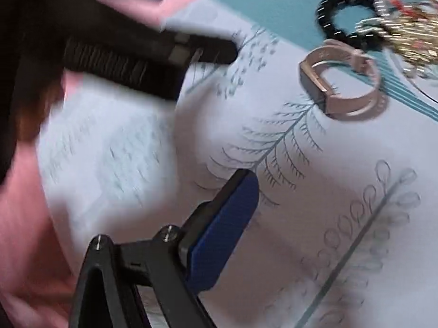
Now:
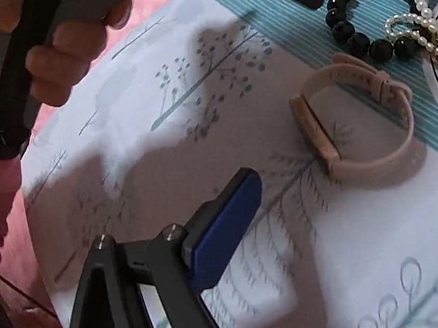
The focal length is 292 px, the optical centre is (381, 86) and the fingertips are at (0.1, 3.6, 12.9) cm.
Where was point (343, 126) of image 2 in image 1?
[332, 83]
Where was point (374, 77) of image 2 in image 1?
[352, 54]
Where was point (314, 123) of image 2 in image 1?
[316, 77]
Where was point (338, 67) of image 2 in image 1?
[329, 47]
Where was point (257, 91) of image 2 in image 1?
[271, 66]
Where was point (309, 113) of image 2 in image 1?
[312, 71]
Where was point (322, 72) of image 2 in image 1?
[318, 50]
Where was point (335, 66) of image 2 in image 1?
[326, 46]
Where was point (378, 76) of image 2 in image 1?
[355, 53]
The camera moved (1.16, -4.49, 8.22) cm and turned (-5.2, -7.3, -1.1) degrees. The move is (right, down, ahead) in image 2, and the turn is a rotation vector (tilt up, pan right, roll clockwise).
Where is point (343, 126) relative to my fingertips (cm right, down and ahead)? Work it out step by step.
Match in image 1: (332, 83)
Lens distortion: small
With the camera's turn undone = (332, 83) rotated by (5.2, 7.3, 1.1) degrees = (370, 56)
Shift in y = 56 - 126 = -70 px
Pixels from centre = 56 - 86 = -30 px
Depth = (focal length * move down - pixels from centre * move ahead) / shift = (292 * (-4.49) - (-30) * 8.22) / (-70) = (-1311.08 - (-246.6)) / (-70) = -1064.48 / (-70) = 15.2 cm
Right of the camera = (x - centre x) * depth / focal length = (343 - 381) * 15.2 / 292 = -2.0 cm
Down from the camera = (y - centre y) * depth / focal length = (126 - 86) * 15.2 / 292 = 2.1 cm
From the fingertips = (right, down, depth) - fingertips = (-2.0, 2.1, 15.2) - (0.1, 3.6, 12.9) = (-2.1, -1.5, 2.3) cm
If I closed now, would that point be between the fingertips? no
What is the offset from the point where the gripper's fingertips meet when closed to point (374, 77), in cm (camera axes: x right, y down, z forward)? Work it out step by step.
Match in image 1: (352, 54)
Lens distortion: small
With the camera's turn undone = (352, 54) rotated by (5.2, 7.3, 1.1) degrees = (390, 27)
Shift in y = 27 - 77 = -50 px
Pixels from centre = 27 - 86 = -59 px
Depth = (focal length * move down - pixels from centre * move ahead) / shift = (292 * (-4.49) - (-59) * 8.22) / (-50) = (-1311.08 - (-484.98)) / (-50) = -826.1 / (-50) = 16.5 cm
Right of the camera = (x - centre x) * depth / focal length = (374 - 381) * 16.5 / 292 = -0.4 cm
Down from the camera = (y - centre y) * depth / focal length = (77 - 86) * 16.5 / 292 = -0.5 cm
From the fingertips = (right, down, depth) - fingertips = (-0.4, -0.5, 16.5) - (0.1, 3.6, 12.9) = (-0.5, -4.1, 3.6) cm
If I closed now, would that point be between the fingertips? no
